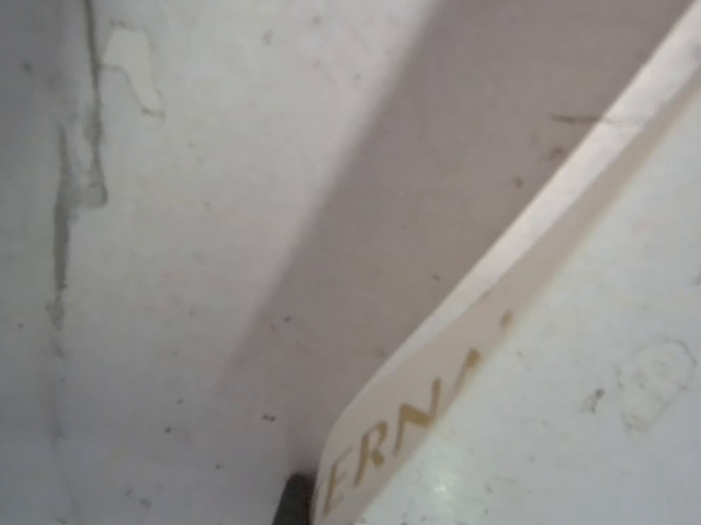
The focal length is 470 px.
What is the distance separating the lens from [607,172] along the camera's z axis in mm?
68

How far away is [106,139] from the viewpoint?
6.3cm

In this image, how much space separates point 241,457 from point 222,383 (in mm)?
18

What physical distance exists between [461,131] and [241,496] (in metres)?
0.08

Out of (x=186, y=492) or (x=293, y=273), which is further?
(x=186, y=492)

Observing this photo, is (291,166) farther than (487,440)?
No

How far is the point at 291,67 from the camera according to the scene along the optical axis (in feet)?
0.20

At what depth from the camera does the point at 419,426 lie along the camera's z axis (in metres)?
0.09

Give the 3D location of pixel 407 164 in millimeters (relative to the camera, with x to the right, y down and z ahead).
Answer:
(8, -13, 66)

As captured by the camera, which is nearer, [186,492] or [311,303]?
[311,303]

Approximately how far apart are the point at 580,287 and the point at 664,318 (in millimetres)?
15

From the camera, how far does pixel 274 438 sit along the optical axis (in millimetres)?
91

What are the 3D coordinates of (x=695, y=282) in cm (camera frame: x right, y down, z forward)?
(5.2, 0.3, 7.7)

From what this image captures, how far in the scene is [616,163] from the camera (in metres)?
0.07

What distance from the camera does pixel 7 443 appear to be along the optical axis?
90 millimetres

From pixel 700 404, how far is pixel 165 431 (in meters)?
0.10

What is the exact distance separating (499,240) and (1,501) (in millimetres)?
112

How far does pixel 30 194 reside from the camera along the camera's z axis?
66mm

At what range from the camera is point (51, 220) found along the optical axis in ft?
0.22

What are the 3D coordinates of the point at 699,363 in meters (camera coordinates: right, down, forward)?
(0.058, 0.015, 0.085)

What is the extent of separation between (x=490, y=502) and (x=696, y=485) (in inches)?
1.53
